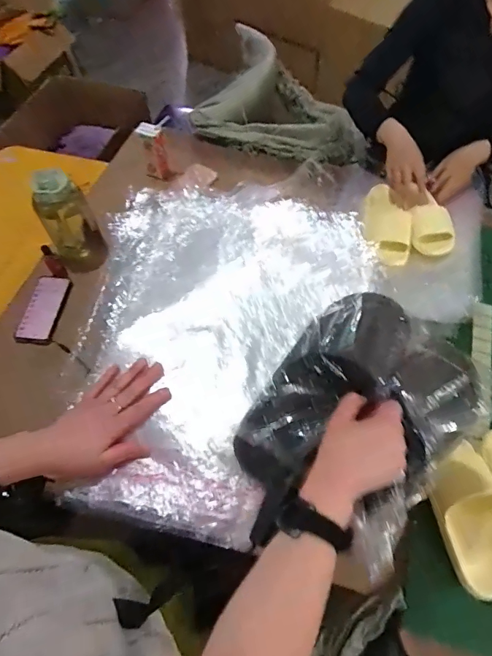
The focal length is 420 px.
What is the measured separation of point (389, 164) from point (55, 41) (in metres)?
1.943

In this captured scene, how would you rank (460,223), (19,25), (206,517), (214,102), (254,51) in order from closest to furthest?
(206,517) → (460,223) → (214,102) → (254,51) → (19,25)

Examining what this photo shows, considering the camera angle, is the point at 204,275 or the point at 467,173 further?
the point at 467,173

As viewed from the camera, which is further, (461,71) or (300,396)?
(461,71)

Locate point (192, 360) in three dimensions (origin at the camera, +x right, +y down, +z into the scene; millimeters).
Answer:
(-74, 45, 586)

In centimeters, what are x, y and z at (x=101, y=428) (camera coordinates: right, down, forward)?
(-18.0, 12.5, 52.8)

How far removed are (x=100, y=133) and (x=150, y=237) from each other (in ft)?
4.246

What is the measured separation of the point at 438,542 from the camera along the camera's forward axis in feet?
2.373

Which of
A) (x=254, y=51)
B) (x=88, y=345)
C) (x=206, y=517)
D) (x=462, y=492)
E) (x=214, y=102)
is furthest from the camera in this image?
(x=254, y=51)

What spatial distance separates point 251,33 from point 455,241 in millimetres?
984

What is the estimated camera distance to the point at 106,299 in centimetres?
65.0

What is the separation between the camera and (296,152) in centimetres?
121.5

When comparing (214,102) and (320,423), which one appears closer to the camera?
(320,423)

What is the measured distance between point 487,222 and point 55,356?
122.5 centimetres

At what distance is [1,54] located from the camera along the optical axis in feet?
6.640

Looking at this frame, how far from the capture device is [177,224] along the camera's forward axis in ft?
2.092

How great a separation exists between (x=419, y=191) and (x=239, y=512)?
2.958 ft

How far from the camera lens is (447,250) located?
97.5 cm

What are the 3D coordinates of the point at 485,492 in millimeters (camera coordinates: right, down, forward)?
(380, 261, 673)

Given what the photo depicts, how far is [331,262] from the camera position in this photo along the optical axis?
649 millimetres

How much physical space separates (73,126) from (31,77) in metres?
0.792

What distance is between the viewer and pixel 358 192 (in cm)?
110.9

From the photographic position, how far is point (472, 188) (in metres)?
1.095
